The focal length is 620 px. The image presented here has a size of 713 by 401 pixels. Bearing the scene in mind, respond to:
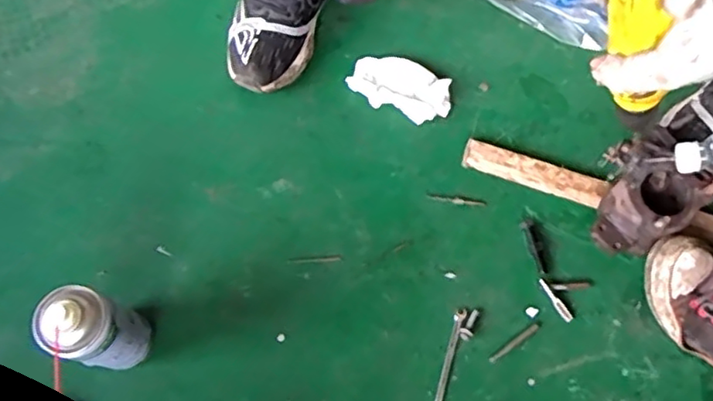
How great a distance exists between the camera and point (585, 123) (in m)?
0.82

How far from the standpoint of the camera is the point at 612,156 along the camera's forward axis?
2.357ft

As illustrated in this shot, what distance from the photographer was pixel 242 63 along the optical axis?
775mm

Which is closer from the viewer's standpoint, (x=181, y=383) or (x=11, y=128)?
(x=181, y=383)

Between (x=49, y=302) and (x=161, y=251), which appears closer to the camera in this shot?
(x=49, y=302)

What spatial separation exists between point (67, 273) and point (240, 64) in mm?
326

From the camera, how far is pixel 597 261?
0.75 metres

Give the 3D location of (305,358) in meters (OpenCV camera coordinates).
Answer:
(-0.058, 0.180, 0.706)

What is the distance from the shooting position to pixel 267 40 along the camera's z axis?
0.78 metres

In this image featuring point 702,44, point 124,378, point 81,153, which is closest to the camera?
point 702,44

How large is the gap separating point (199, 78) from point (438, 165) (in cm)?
33.6

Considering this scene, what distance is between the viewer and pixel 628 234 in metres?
0.70

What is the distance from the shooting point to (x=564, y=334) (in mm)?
727

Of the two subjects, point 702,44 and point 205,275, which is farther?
point 205,275

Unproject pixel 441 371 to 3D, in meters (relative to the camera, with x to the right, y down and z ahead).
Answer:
(0.097, 0.195, 0.704)

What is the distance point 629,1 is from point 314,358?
48.0 cm

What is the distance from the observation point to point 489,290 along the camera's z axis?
0.74 metres

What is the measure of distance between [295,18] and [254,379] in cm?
44.1

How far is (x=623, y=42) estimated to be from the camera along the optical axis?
520 mm

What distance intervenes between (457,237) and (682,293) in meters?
0.26

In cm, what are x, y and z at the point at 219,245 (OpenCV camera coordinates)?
(-16.5, 5.4, 74.4)

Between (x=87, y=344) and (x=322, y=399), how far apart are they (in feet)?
0.86

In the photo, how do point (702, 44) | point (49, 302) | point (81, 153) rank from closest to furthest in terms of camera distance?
point (702, 44)
point (49, 302)
point (81, 153)
